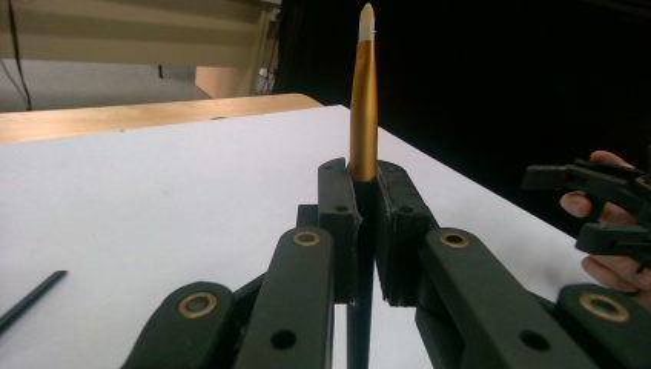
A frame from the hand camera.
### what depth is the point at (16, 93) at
Approximately 60.8in

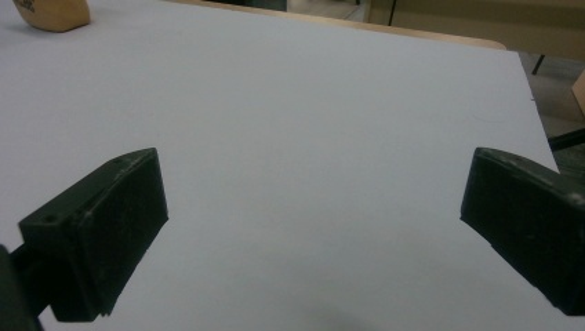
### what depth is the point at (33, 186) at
Approximately 7.5in

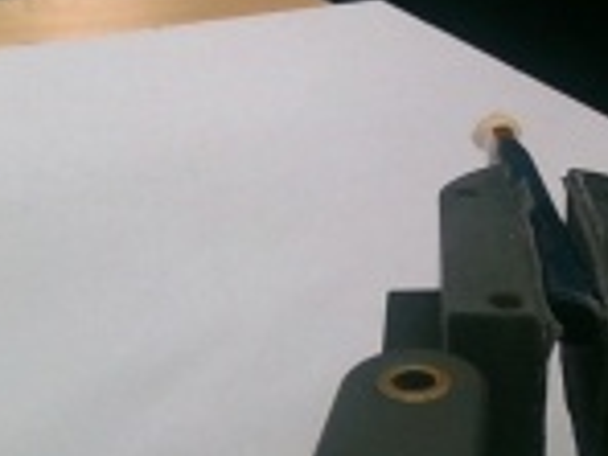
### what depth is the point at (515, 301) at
Approximately 3.3in

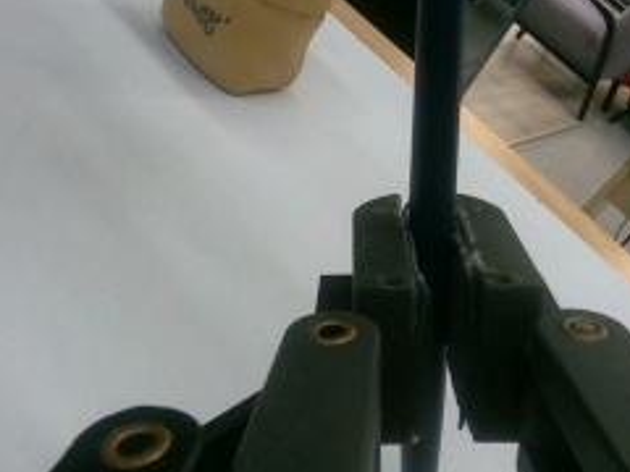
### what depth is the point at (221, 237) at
Approximately 9.9in

